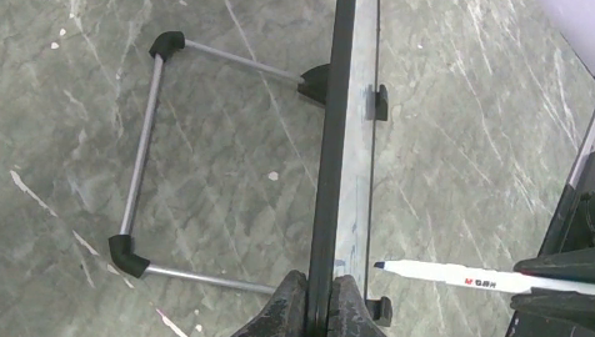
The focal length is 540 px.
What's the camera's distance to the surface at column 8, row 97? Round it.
I'd say 29 cm.
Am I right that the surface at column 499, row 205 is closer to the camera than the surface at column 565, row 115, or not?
yes
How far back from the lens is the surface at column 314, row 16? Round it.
Depth: 44 cm.
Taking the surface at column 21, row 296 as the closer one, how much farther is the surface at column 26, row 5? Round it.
Roughly 6 cm.
